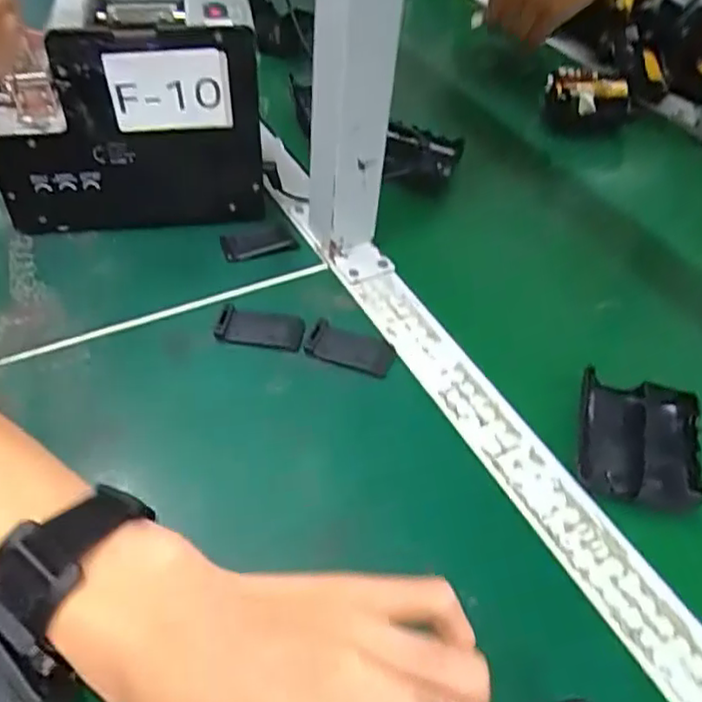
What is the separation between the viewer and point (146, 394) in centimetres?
40.4

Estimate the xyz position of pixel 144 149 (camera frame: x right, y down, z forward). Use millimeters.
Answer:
(-142, -139, 453)

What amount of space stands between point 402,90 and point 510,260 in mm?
576

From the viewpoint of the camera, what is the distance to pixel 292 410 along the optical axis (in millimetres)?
402

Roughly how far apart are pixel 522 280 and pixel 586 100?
0.603 feet

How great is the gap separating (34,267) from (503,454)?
0.340 meters

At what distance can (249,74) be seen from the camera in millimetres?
476

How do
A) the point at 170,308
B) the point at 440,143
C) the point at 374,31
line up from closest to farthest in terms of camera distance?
1. the point at 374,31
2. the point at 170,308
3. the point at 440,143

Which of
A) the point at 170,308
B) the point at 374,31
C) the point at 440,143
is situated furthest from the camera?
the point at 440,143

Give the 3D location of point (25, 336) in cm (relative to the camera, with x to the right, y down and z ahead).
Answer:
(-20.6, -0.9, 41.5)

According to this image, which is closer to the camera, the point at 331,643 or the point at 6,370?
the point at 331,643

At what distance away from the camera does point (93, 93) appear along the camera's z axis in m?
0.416

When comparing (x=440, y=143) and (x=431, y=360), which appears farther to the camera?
(x=440, y=143)

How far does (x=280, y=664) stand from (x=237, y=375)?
219mm

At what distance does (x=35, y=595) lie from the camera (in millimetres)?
240

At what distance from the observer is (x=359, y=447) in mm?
388

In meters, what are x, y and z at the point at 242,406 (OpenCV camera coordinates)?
(-0.066, 0.034, 0.403)

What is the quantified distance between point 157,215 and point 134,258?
0.043 meters

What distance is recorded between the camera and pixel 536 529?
0.352 meters

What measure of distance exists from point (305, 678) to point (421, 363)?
24.3 centimetres

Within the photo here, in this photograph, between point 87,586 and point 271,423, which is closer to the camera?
point 87,586

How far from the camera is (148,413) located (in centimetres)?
40.3

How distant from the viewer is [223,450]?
0.398 m
